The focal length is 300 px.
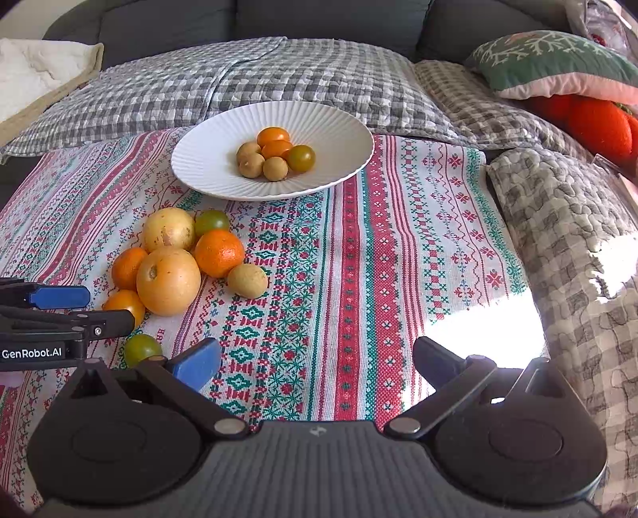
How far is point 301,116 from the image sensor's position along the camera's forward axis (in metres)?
0.335

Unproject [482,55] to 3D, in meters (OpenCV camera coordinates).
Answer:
(0.326, -0.423, 0.399)

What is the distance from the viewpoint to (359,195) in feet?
0.915

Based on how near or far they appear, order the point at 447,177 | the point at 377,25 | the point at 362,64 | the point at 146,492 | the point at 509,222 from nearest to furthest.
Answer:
the point at 146,492
the point at 509,222
the point at 447,177
the point at 362,64
the point at 377,25

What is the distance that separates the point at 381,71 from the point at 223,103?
0.274 metres

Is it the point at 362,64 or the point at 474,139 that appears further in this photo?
the point at 362,64

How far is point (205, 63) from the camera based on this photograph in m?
0.434

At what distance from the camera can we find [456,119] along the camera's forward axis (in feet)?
1.212

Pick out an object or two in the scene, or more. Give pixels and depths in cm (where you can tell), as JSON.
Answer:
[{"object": "patterned cloth", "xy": [359, 259], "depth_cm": 23.2}, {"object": "green cushion", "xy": [558, 64]}]

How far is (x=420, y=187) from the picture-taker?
289 mm

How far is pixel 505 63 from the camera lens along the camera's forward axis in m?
0.317

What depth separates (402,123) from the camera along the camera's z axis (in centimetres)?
32.9

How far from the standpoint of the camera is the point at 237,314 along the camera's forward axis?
20.5 centimetres

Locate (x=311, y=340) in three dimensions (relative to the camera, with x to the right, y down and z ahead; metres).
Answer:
(-0.004, 0.045, 0.189)

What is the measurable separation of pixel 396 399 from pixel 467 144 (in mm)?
310

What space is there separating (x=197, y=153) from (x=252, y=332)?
0.694 feet

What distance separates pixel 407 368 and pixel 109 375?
16.4 cm
